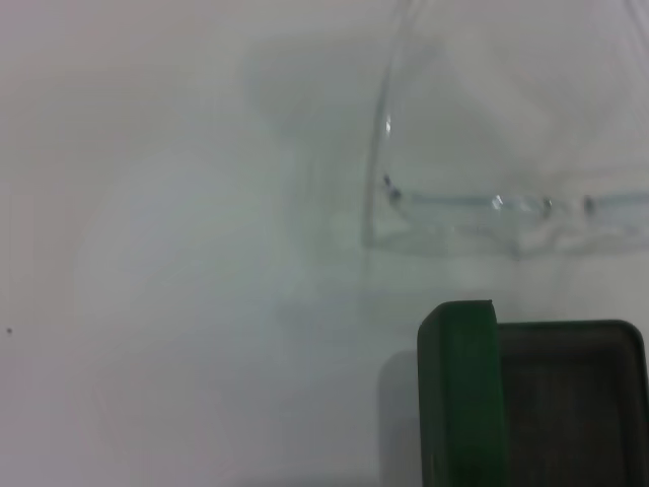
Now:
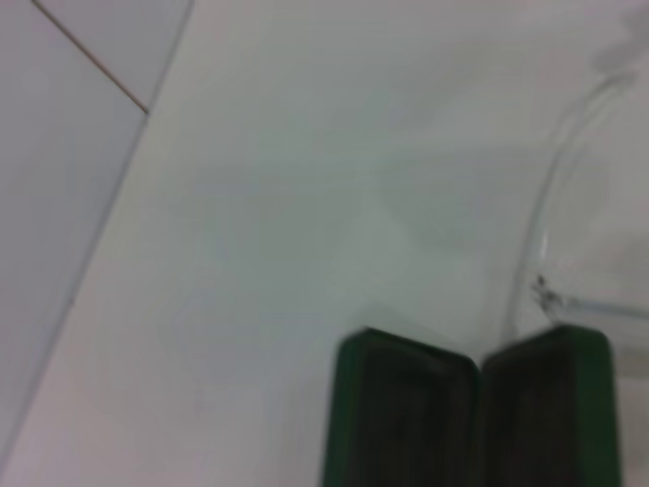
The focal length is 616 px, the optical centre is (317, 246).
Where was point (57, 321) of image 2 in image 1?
out of view
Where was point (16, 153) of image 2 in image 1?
out of view
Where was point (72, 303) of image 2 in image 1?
out of view
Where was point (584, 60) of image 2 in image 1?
out of view
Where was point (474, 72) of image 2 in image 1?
out of view
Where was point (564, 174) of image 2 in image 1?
out of view
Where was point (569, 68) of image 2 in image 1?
out of view
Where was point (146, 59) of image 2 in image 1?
out of view
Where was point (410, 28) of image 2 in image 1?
out of view
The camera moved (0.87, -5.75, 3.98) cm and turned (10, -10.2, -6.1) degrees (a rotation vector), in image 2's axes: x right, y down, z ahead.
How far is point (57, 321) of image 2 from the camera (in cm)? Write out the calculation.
Same point in image 1: out of view, so can't triangulate
Depth by eye ≈ 37.3 cm
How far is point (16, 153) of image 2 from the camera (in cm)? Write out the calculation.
Same point in image 1: out of view, so can't triangulate
Depth by eye ≈ 33.9 cm
